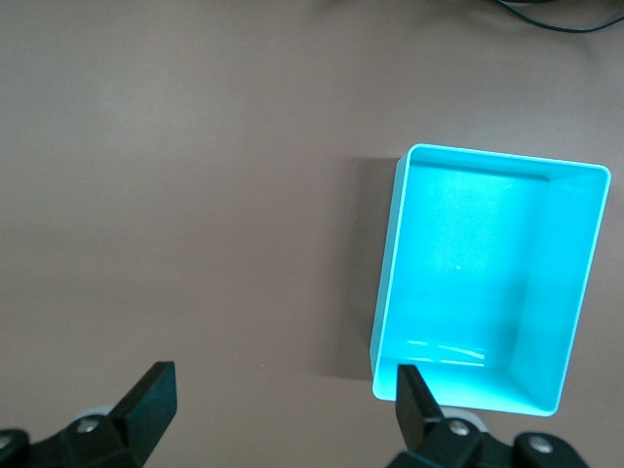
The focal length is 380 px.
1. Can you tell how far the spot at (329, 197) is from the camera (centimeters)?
Approximately 54.3 cm.
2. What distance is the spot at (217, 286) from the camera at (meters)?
Approximately 0.563 m.
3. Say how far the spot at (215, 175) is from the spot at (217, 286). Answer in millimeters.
Approximately 163 mm.
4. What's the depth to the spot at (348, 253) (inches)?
Approximately 21.8 in.
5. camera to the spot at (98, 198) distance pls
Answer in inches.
Approximately 21.5 in.
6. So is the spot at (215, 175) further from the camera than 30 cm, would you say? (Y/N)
Y.
